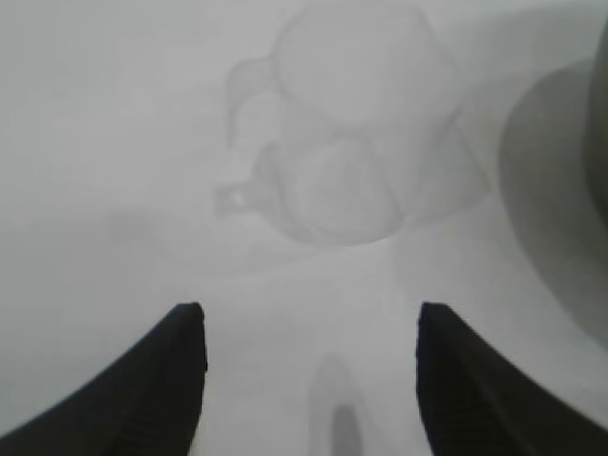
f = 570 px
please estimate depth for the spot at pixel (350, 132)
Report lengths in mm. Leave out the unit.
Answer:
276
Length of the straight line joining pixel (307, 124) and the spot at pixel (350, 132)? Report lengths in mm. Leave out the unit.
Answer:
21
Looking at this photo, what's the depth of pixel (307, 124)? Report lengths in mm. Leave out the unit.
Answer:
277
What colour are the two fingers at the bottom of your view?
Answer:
Black.
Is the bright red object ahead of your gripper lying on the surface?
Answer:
It's clear, not red.
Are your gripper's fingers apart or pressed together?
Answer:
They are apart.
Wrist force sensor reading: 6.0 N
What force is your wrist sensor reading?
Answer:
My wrist force sensor reads 6.0 N.
